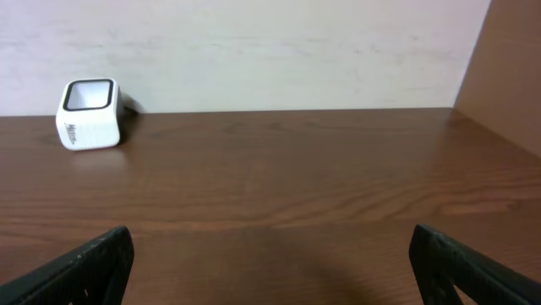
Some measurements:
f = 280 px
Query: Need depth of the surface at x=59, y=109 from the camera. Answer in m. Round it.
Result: 0.43 m.
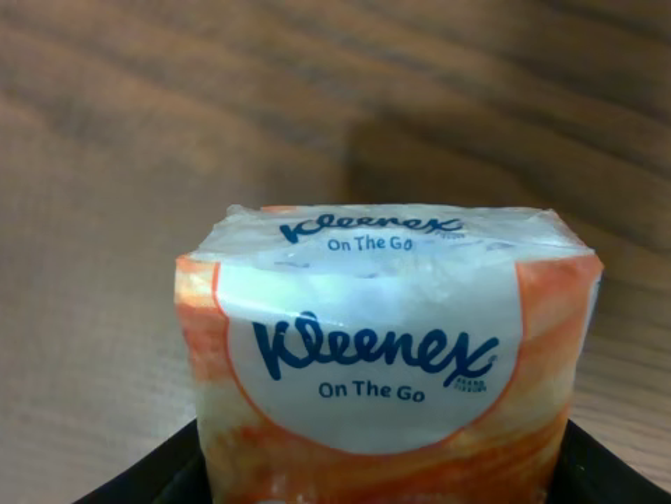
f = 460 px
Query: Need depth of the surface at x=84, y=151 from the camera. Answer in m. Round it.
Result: 0.12 m.
